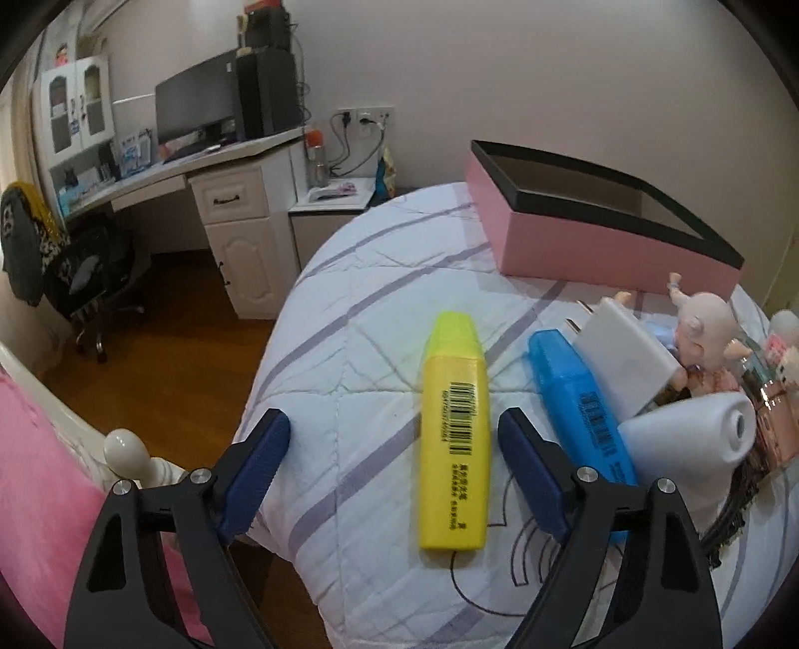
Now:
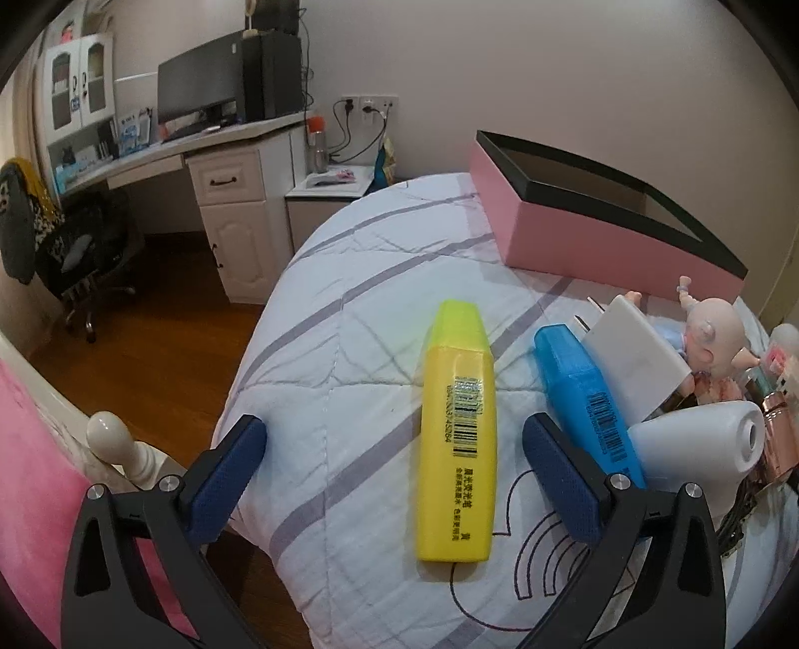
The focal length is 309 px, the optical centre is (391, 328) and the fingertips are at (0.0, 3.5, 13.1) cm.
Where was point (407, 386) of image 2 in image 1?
[409, 392]
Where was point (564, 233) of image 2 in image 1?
[556, 239]
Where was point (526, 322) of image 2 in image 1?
[520, 328]
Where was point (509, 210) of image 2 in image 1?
[502, 220]
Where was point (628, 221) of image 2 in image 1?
[619, 223]
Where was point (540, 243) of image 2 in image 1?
[534, 250]
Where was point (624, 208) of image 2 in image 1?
[617, 211]
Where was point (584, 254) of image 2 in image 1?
[577, 258]
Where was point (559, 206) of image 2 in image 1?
[550, 214]
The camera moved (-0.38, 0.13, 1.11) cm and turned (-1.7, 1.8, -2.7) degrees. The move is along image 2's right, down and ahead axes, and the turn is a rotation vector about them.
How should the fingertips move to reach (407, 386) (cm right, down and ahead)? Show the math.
Same point in image 1: (409, 392)
Lens distortion: small
Corrected for the turn = (409, 392) rotated by (1.7, -1.8, 2.7) degrees = (396, 383)
Disparity in x = 396 − 407 = -11 px
Pixels from centre = 396 − 391 = 5 px
Depth = (focal length × move right − pixels from centre × move ahead) / disparity = (309 × (-0.38) − 5 × 1.11) / (-11) = (-117.42 − 5.55) / (-11) = -122.97 / (-11) = 11.2 cm
Right of the camera = (x − centre x) × depth / focal length = (407 − 391) × 11.2 / 309 = 0.6 cm
Down from the camera = (y − centre y) × depth / focal length = (386 − 328) × 11.2 / 309 = 2.1 cm
From the fingertips = (right, down, depth) − fingertips = (0.6, 2.1, 11.2) − (0.0, 3.5, 13.1) = (0.6, -1.4, -1.9) cm
Between the fingers? no
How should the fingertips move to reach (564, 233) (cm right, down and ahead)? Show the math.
Same point in image 1: (556, 239)
Lens distortion: too large to triangulate
Depth by eye ≈ 16.7 cm
Right of the camera ≈ 11.0 cm
Down from the camera ≈ -6.0 cm
From the fingertips = (right, down, depth) − fingertips = (11.0, -6.0, 16.7) − (0.0, 3.5, 13.1) = (11.0, -9.5, 3.6) cm
Between the fingers? no
